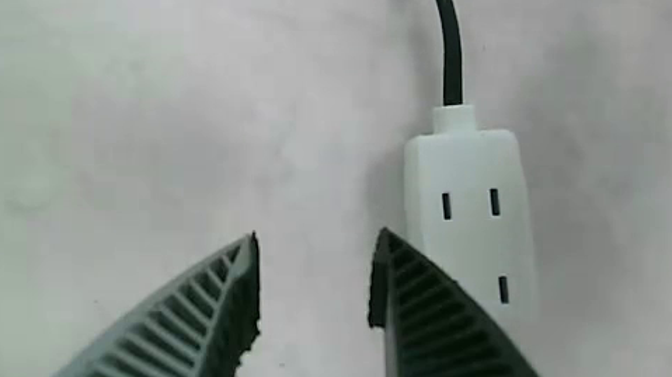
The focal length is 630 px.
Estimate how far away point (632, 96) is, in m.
0.172
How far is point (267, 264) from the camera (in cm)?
18.0
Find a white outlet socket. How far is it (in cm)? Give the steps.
Location: (470, 229)
Endpoints: (407, 224), (530, 210)
Apparent span = √((530 − 407)² + (224 − 210)²) = 124 px
Actual span ≈ 3.0 cm
Distance from the camera = focal length × actual span ÷ apparent span = 630 × 3.0 ÷ 124 = 15.2 cm
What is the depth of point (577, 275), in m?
0.173
